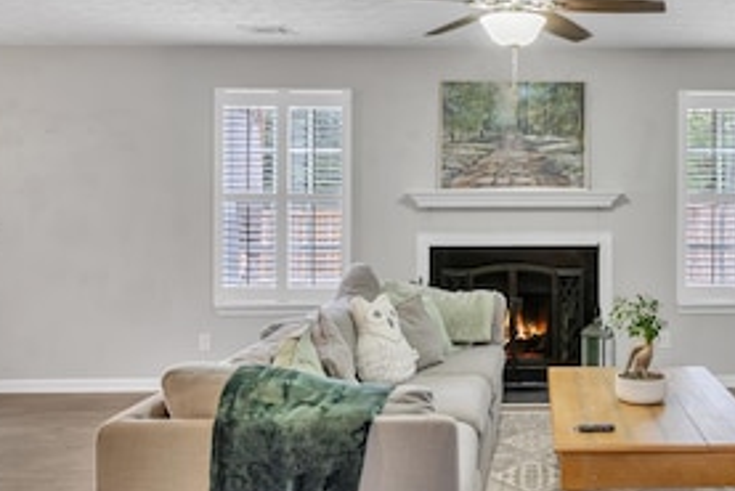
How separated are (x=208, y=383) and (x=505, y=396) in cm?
361

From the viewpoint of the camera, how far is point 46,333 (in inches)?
261

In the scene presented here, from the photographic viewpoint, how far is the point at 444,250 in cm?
602

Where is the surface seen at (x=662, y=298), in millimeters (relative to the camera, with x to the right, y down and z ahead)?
(2144, 395, 5754)

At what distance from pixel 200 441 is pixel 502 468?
2067 millimetres

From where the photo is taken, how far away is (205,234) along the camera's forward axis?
6.39m

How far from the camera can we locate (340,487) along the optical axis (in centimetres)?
239

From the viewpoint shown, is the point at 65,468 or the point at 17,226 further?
the point at 17,226

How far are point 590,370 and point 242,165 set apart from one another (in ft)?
10.2

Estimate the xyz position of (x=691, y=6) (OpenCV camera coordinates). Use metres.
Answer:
(1.83, -1.36, 4.38)

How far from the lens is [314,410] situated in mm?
2444

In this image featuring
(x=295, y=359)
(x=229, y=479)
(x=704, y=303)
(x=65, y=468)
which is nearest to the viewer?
(x=229, y=479)

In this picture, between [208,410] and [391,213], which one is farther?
[391,213]

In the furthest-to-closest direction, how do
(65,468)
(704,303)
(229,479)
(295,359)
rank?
(704,303) > (65,468) > (295,359) > (229,479)

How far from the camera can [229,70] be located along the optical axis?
628 centimetres

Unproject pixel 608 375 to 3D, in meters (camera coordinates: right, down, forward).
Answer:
(1.25, 0.68, 4.16)

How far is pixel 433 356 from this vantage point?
448 cm

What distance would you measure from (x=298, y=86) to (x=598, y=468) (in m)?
3.95

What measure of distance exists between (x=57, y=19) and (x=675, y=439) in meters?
4.48

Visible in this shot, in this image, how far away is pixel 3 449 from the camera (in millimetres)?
5182

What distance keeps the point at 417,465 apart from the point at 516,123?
394cm

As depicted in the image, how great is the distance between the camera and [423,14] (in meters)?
4.93

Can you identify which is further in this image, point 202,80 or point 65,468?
point 202,80
